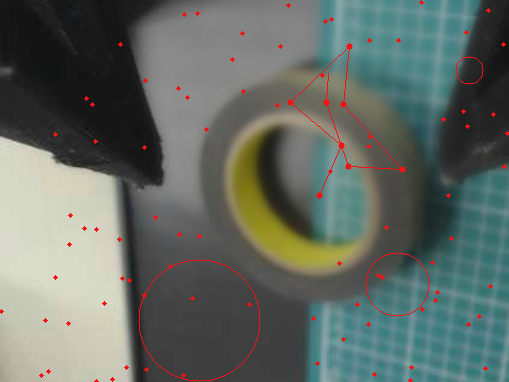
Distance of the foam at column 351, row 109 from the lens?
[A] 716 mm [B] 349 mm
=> B
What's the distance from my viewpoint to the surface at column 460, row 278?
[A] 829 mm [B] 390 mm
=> B
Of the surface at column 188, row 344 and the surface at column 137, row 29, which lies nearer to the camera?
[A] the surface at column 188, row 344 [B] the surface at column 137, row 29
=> B
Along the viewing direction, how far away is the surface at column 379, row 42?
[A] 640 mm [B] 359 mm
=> B
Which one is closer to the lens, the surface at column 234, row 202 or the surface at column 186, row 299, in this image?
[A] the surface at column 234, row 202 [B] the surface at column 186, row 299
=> A
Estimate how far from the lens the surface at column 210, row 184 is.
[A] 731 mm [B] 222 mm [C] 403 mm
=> C
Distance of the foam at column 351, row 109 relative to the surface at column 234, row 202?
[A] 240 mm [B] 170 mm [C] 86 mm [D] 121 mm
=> C
